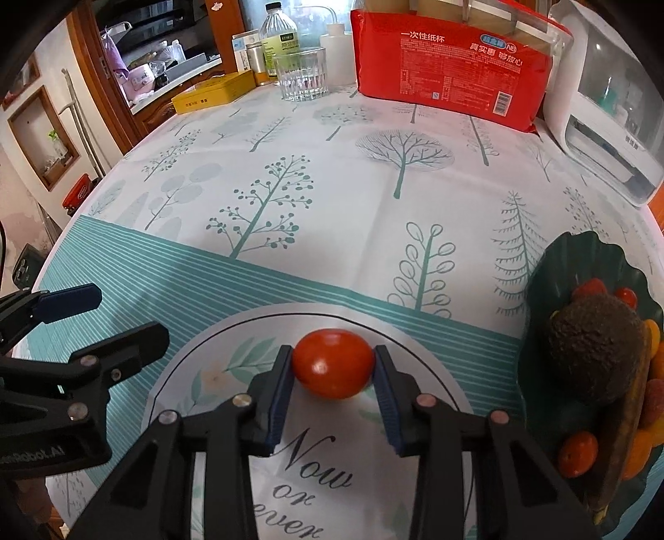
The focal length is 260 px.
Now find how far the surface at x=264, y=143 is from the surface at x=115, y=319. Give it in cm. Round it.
23 centimetres

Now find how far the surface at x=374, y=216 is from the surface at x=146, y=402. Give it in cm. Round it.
20 centimetres

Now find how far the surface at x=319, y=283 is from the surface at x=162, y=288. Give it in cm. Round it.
12 centimetres

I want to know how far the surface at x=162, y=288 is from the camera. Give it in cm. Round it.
16 centimetres

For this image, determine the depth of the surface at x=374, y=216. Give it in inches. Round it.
7 inches

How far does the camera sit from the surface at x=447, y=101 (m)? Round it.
0.26 metres

